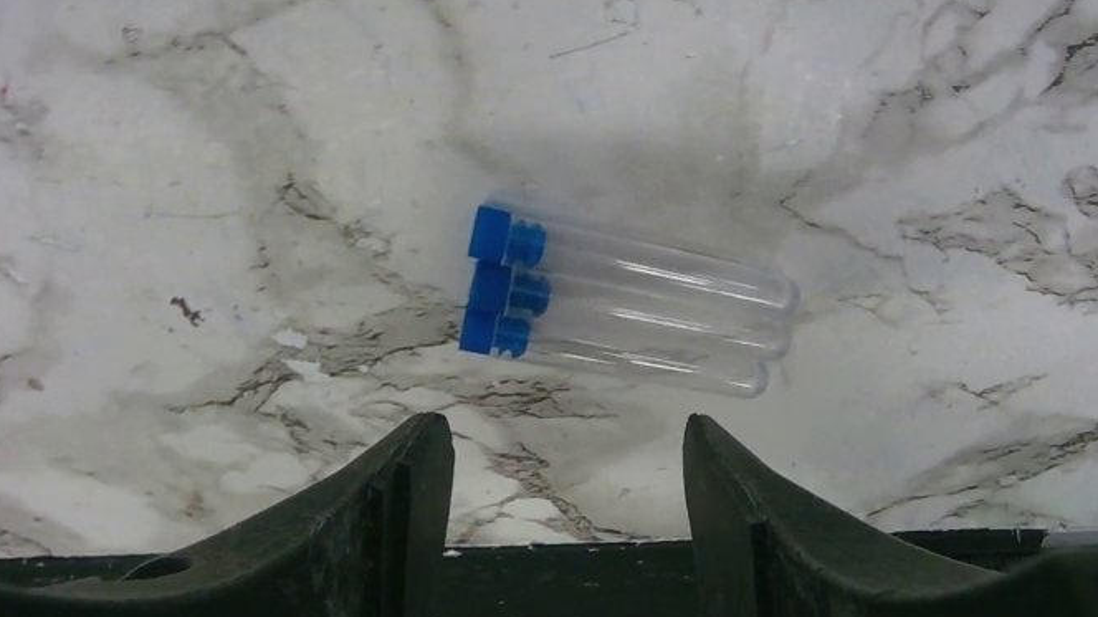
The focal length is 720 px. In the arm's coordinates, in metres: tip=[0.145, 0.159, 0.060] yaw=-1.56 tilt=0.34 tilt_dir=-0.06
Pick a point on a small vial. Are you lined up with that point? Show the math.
Small vial: at (496, 334)
Where the gripper would land: (567, 316)
Error right in the image ≈ -0.018 m
Error up in the image ≈ 0.001 m
Image right, in the arm's axes = (cos(yaw), sin(yaw)) = (cos(-1.56), sin(-1.56)) = (0.011, -1.000)
Image up, in the arm's axes = (-sin(yaw), cos(yaw)) = (1.000, 0.011)
Move = error right × image right + error up × image up = -0.018 × (0.011, -1.000) + 0.001 × (1.000, 0.011) = (0.001, 0.018) m
Goal = tip + move = (0.145, 0.159) + (0.001, 0.018) = (0.146, 0.177) m
Distance to move = √(0.001² + 0.018²) = 0.018 m
Lined up (within 0.02 m)? 0.018 < 0.02, so yes
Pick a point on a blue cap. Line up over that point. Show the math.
Blue cap: at (506, 240)
Where the gripper would land: (567, 316)
Error right in the image ≈ -0.014 m
Error up in the image ≈ 0.026 m
Image right, in the arm's axes = (cos(yaw), sin(yaw)) = (cos(-1.56), sin(-1.56)) = (0.011, -1.000)
Image up, in the arm's axes = (-sin(yaw), cos(yaw)) = (1.000, 0.011)
Move = error right × image right + error up × image up = -0.014 × (0.011, -1.000) + 0.026 × (1.000, 0.011) = (0.026, 0.014) m
Goal = tip + move = (0.145, 0.159) + (0.026, 0.014) = (0.171, 0.173) m
Distance to move = √(0.026² + 0.014²) = 0.030 m
Lined up before the move (within 0.02 m)? 0.030 ≥ 0.02, so no
